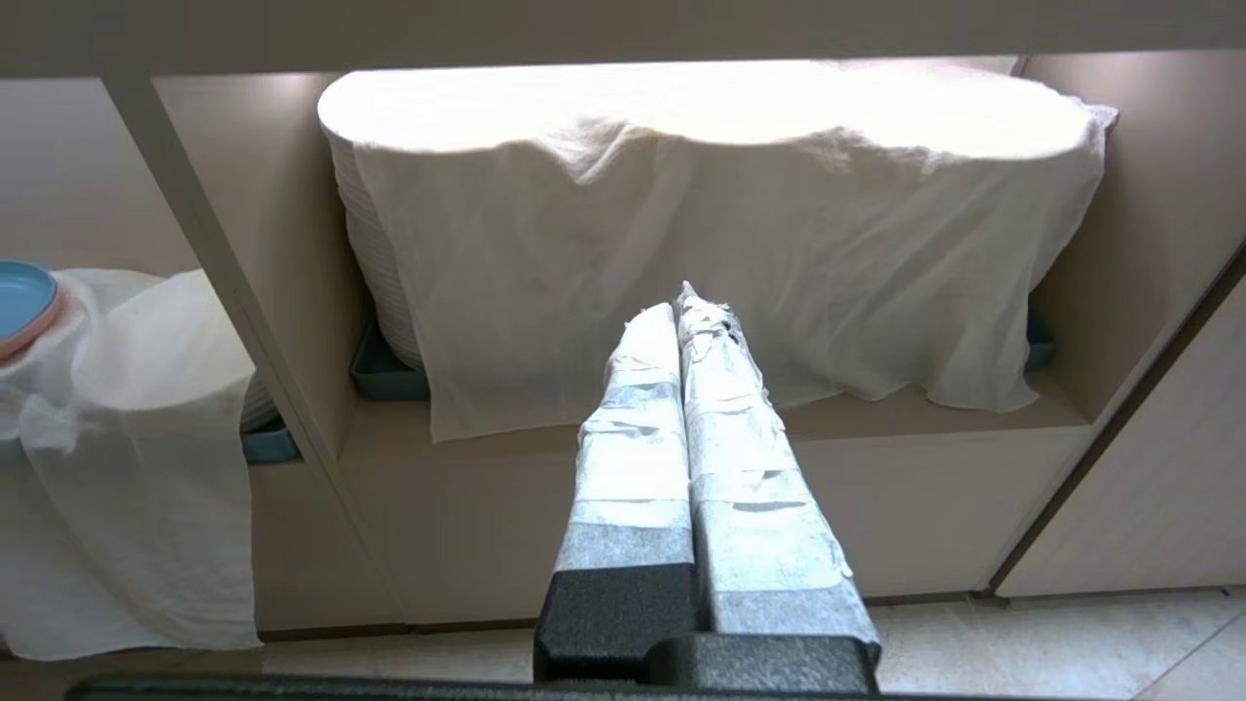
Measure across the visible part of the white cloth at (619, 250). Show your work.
Physical span: about 71.7 cm
Endpoints: (358, 258), (1072, 238)
Span in the image = sqrt((1072 - 358)^2 + (258 - 238)^2) = 714 px
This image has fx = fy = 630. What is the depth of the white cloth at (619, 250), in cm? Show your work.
Distance = focal length * physical span / span in the image = 630 * 71.7 / 714 = 63.3 cm
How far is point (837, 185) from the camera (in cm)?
56.2
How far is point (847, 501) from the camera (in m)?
0.718
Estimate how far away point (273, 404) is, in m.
0.629
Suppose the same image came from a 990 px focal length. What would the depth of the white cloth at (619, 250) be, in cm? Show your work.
Distance = focal length * physical span / span in the image = 990 * 71.7 / 714 = 99.4 cm
